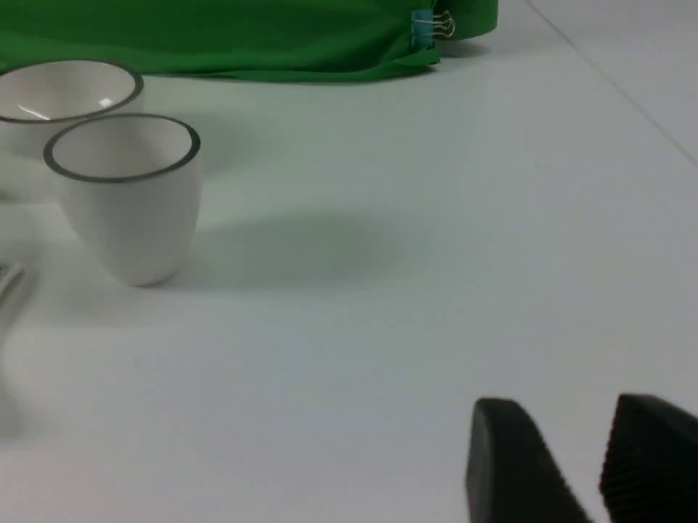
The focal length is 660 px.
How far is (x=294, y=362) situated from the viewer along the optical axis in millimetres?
325

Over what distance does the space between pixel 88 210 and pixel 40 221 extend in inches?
4.63

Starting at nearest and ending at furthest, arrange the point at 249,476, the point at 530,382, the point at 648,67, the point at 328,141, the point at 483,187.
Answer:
the point at 249,476 → the point at 530,382 → the point at 483,187 → the point at 328,141 → the point at 648,67

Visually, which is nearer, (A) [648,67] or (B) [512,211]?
(B) [512,211]

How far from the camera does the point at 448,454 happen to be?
285 mm

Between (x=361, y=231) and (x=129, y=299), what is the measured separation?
5.83 inches

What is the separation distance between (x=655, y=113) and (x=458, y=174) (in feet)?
0.692

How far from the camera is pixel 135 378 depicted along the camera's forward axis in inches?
12.32

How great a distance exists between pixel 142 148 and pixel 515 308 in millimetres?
223

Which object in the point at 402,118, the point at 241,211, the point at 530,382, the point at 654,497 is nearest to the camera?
the point at 654,497

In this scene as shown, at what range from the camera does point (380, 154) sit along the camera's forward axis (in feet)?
1.656

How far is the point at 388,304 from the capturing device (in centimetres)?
36.3

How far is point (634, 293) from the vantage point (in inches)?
14.87

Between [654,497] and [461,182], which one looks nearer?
[654,497]

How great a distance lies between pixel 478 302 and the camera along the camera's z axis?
0.368 meters

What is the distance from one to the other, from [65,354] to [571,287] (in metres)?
0.275

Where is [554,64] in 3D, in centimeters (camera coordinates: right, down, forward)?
(20.2, -19.4, 66.3)

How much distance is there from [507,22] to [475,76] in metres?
0.174

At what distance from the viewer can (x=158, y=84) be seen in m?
0.600

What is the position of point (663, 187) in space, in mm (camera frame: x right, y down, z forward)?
(220, -52, 474)

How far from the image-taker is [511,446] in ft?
0.310

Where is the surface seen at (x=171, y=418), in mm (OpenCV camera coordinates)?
(-80, 71, 295)

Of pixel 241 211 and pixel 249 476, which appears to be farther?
pixel 241 211
